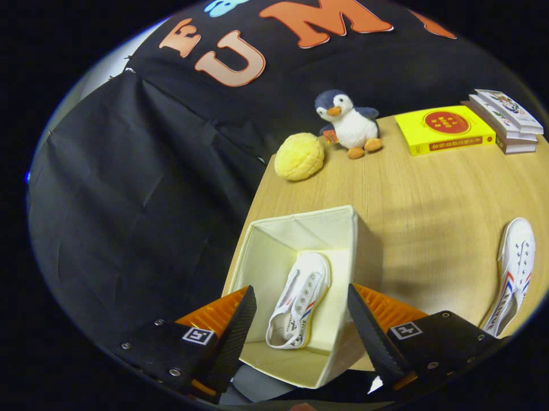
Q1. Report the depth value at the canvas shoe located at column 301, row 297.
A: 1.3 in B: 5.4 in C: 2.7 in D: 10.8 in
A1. D

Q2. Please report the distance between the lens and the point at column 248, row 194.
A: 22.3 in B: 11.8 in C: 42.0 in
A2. C

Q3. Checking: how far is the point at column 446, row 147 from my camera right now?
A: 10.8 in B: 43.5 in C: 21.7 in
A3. A

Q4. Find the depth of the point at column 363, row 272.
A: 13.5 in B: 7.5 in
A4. B

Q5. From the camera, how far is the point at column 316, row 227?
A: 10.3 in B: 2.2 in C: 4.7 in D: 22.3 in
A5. A

